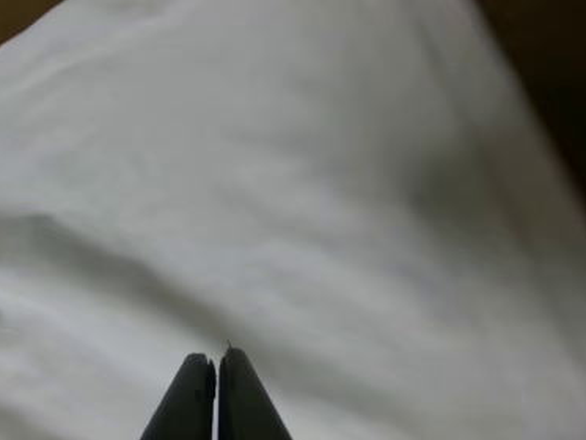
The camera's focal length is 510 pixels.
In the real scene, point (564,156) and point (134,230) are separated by 16.6 cm, point to point.
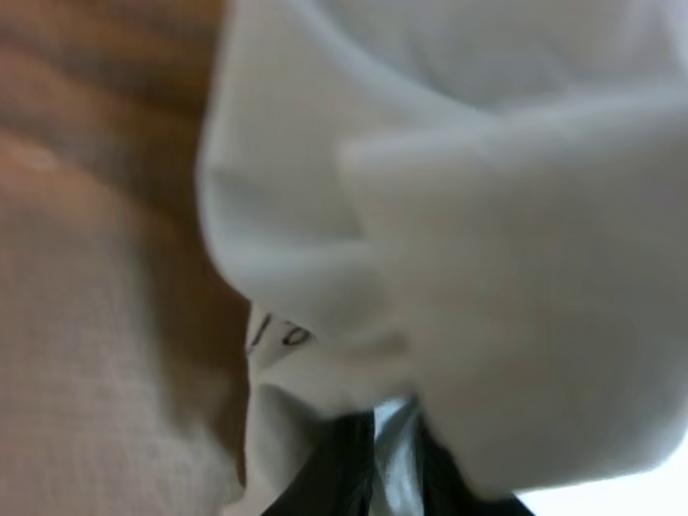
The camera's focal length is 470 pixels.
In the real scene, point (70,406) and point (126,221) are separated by 4.1 cm, point to point.
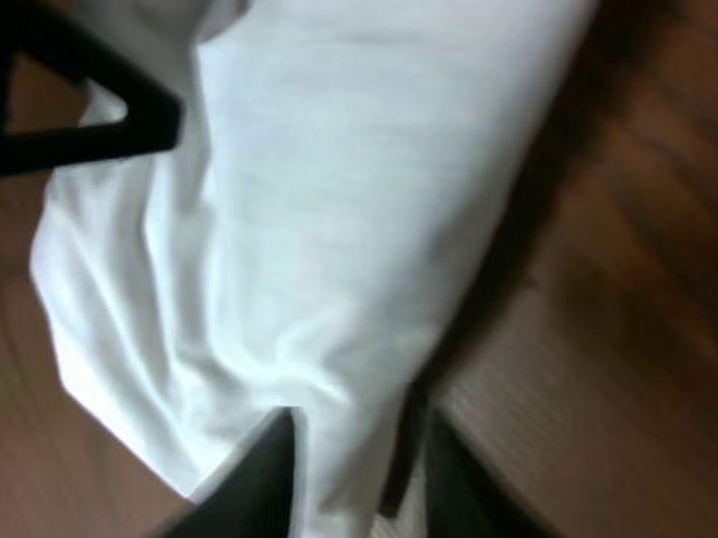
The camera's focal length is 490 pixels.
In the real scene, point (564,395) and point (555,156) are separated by 7.3 cm, point to point.
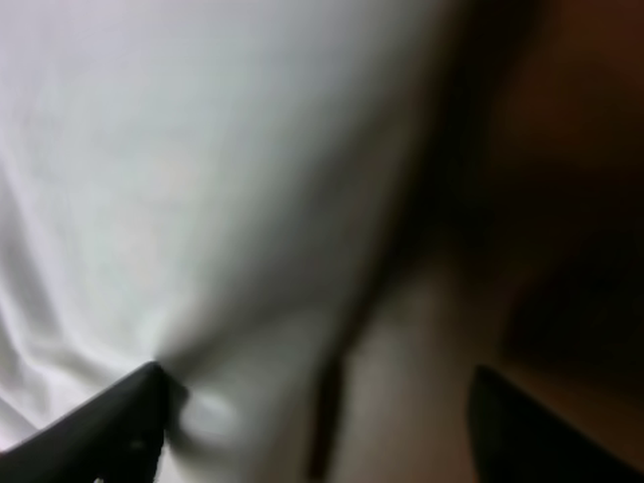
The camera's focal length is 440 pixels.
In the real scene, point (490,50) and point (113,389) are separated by 9.9 cm, point to point.
